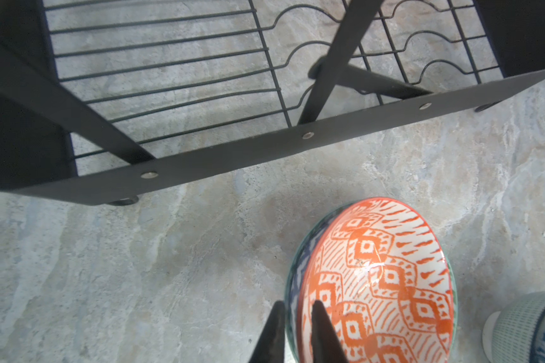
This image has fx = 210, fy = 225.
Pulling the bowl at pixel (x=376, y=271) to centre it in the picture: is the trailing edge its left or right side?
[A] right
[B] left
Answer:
[A] right
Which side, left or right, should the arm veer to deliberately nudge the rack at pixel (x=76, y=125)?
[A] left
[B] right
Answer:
[A] left
